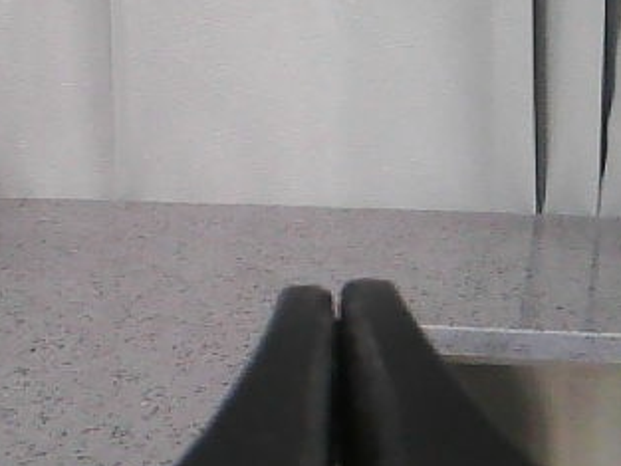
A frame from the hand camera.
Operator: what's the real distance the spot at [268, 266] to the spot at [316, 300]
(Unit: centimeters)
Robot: About 43.4 cm apart.
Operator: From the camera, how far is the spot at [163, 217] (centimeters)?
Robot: The spot at [163, 217] sits about 61.1 cm away.
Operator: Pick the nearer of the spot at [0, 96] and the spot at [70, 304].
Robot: That's the spot at [70, 304].
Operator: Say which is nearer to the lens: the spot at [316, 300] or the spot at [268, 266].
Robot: The spot at [316, 300], I think.
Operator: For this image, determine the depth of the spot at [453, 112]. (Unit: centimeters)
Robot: Roughly 61.7 cm.
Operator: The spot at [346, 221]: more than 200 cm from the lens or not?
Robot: no
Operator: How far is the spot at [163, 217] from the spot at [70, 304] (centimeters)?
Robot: 12.9 cm or so.
